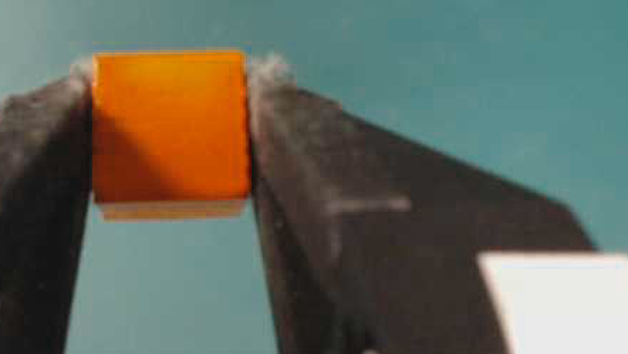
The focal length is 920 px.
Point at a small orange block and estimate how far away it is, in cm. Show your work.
Pixel: (169, 120)
Endpoints: (94, 135), (246, 135)
Span in pixels = 246 − 94 = 152 px
Physical span ≈ 2.5 cm
Distance = focal length × physical span ÷ span in pixels = 920 × 2.5 ÷ 152 = 15.1 cm
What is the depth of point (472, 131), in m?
0.306
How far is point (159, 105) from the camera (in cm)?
15.6
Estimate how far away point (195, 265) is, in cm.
30.5
